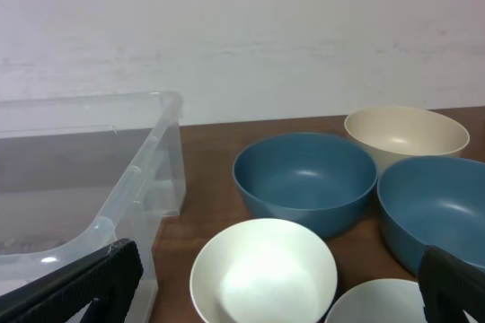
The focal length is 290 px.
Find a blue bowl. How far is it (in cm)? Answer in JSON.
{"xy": [306, 173], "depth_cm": 41.6}
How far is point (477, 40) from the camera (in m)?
0.552
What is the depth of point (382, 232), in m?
0.304
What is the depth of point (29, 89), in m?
0.534
